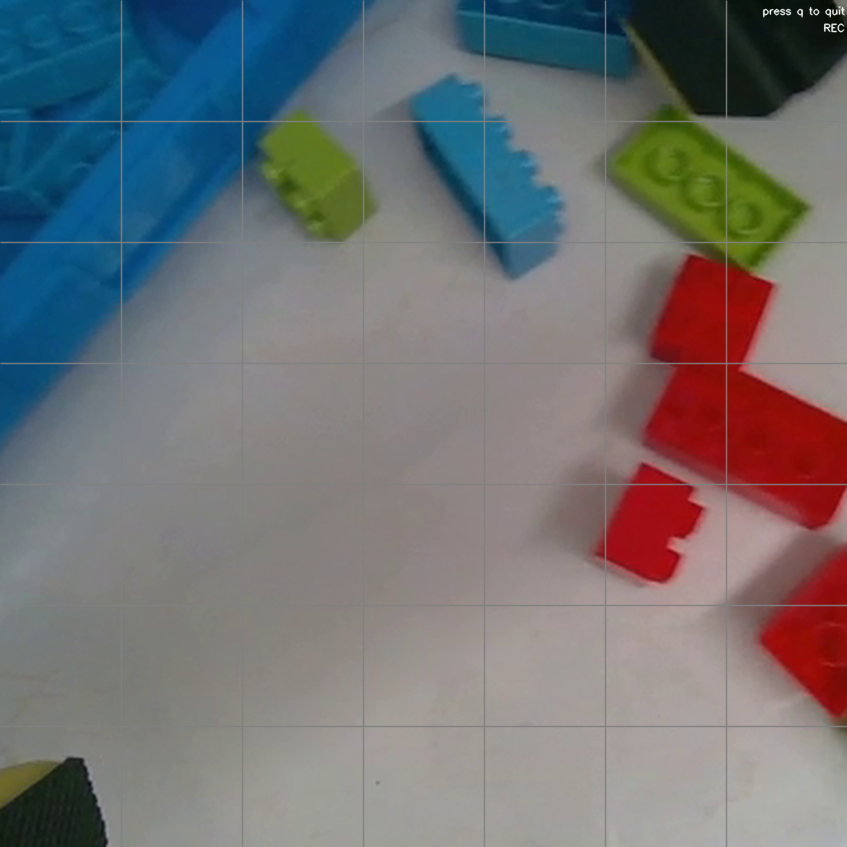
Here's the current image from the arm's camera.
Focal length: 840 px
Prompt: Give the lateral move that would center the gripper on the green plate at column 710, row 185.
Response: 2.9 in right.

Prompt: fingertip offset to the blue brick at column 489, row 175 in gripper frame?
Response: 0.2 in left, 1.9 in up, 8.7 in forward.

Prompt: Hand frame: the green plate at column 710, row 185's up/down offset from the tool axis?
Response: 1.7 in up.

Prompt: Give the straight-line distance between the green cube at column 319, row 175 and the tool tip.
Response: 9.4 in.

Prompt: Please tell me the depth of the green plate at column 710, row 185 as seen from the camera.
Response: 11.4 in.

